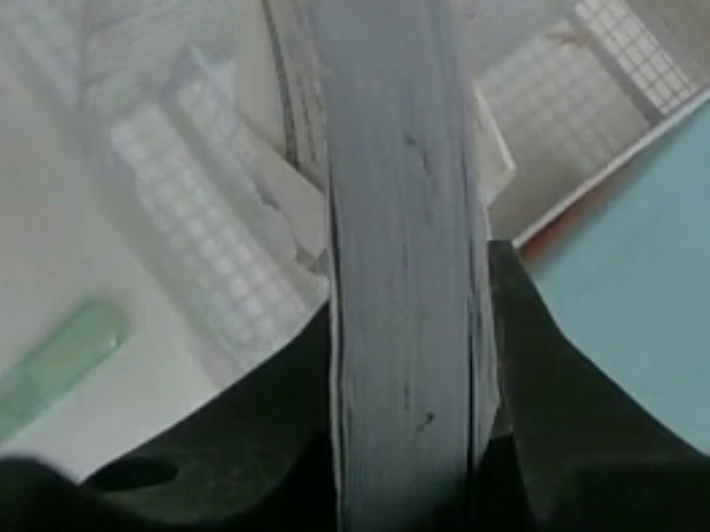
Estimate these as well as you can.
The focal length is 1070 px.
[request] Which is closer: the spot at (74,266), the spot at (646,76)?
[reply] The spot at (74,266)
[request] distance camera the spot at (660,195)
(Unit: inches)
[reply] ~18.9 in
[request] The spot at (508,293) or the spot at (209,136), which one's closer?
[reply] The spot at (508,293)
